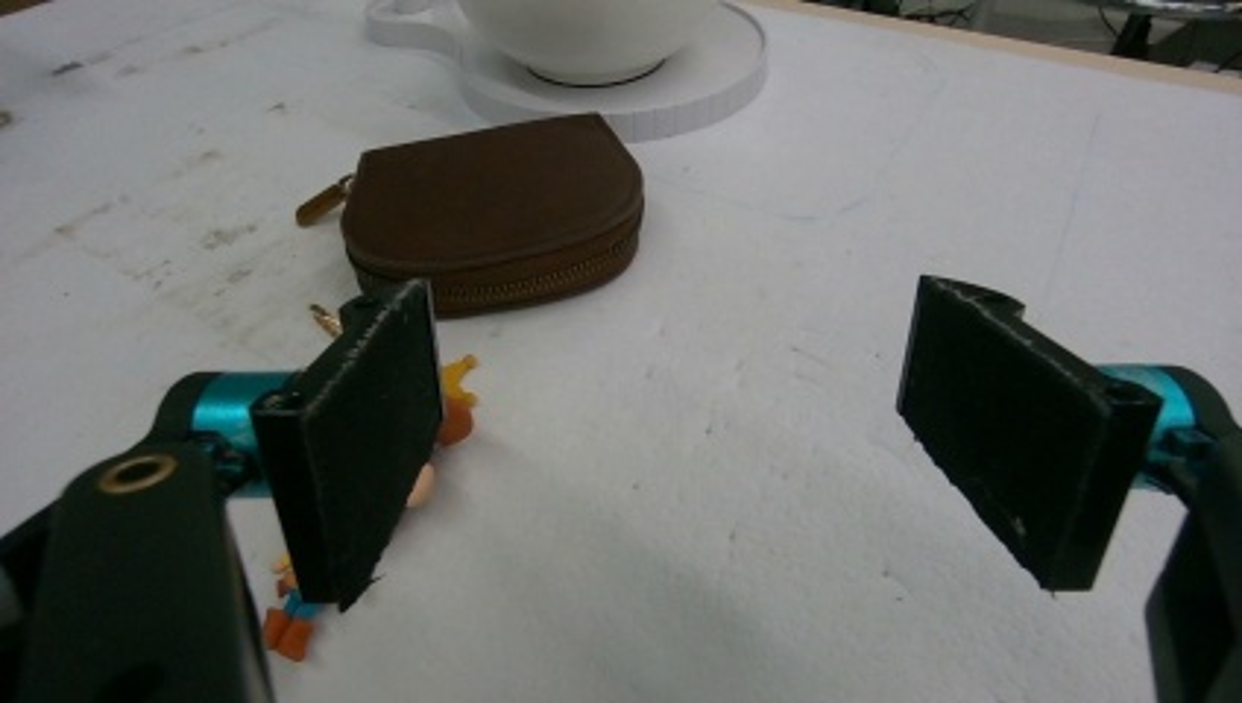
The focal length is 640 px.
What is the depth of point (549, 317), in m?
0.218
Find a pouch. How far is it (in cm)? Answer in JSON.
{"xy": [487, 206], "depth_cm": 21.7}
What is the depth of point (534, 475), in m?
0.176
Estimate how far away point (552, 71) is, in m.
0.300
